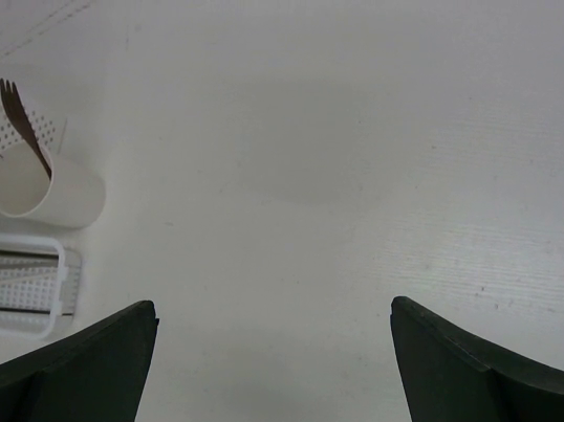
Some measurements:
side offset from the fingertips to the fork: Left: 23.3 cm.
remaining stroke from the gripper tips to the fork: 25.1 cm.
